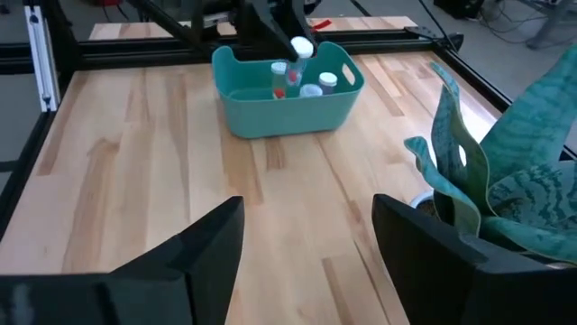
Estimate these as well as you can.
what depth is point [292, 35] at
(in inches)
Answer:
14.1 inches.
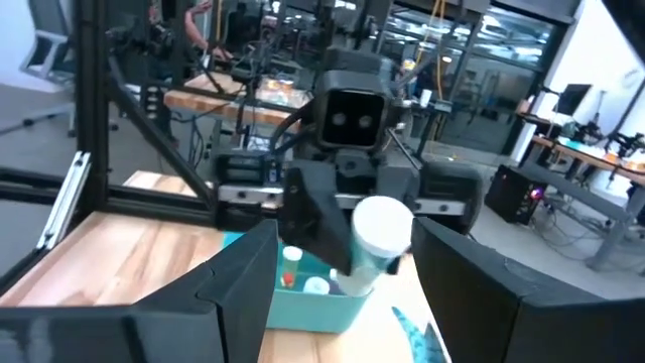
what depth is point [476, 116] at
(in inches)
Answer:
200.8 inches.
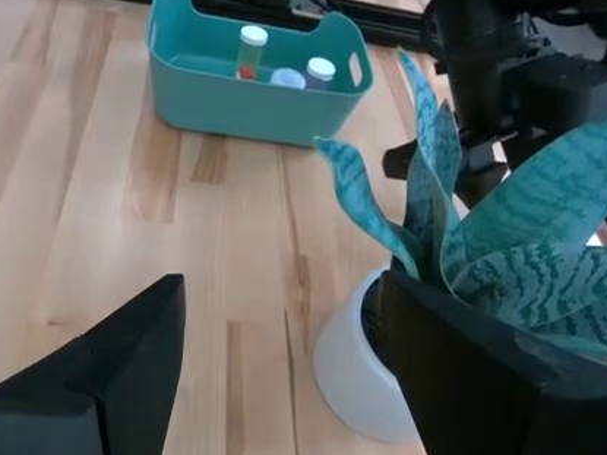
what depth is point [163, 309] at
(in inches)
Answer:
3.4 inches.
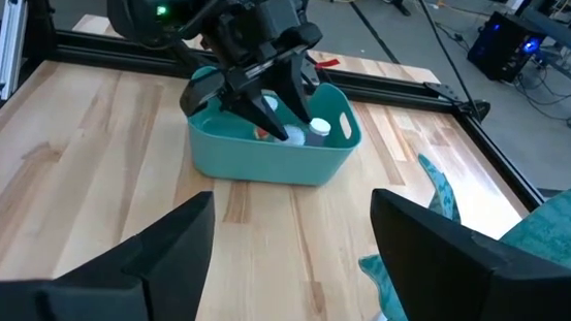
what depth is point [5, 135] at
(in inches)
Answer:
14.8 inches.
